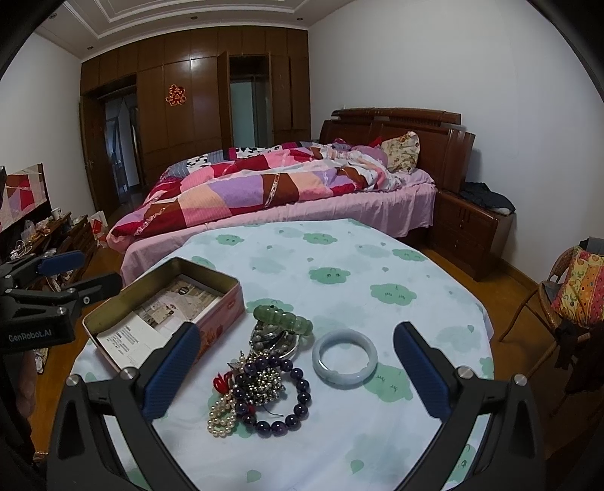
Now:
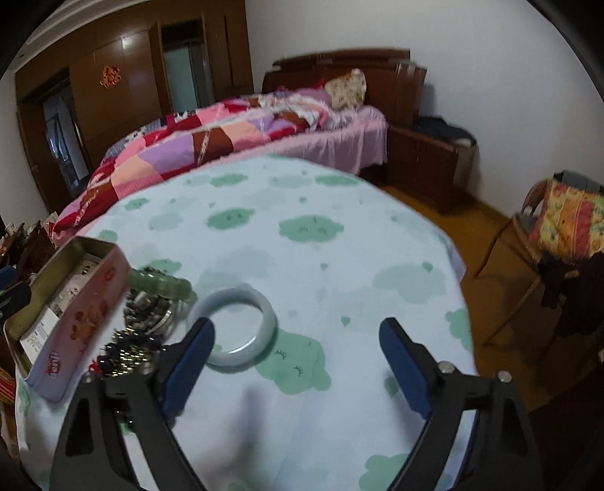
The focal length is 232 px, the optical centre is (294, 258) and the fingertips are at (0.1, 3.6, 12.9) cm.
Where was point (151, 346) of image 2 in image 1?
[284, 368]
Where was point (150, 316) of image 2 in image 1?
[277, 345]
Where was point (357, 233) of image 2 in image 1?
[426, 301]
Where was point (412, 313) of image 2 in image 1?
[459, 357]
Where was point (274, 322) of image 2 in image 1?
[376, 358]
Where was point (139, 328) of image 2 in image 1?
[271, 353]
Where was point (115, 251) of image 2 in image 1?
[237, 286]
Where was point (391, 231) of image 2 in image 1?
[448, 302]
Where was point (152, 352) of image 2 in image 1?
[282, 373]
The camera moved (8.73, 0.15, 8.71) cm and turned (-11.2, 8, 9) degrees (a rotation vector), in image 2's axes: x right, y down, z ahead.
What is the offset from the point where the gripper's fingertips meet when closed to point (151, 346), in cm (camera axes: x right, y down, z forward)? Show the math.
In image 1: (284, 368)
Lens distortion: too large to triangulate
Estimated depth ≈ 15.0 cm
Right of the camera ≈ -11.5 cm
Down from the camera ≈ 7.1 cm
Offset = (right, down, depth) − fingertips = (-11.5, 7.1, 15.0) − (0.1, 3.6, 12.9) = (-11.6, 3.5, 2.1) cm
Between the fingers? no
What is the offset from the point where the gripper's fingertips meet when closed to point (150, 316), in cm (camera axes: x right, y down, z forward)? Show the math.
In image 1: (277, 345)
Lens distortion: too large to triangulate
Estimated depth ≈ 17.8 cm
Right of the camera ≈ -13.2 cm
Down from the camera ≈ 5.4 cm
Offset = (right, down, depth) − fingertips = (-13.2, 5.4, 17.8) − (0.1, 3.6, 12.9) = (-13.3, 1.8, 4.9) cm
Between the fingers? no
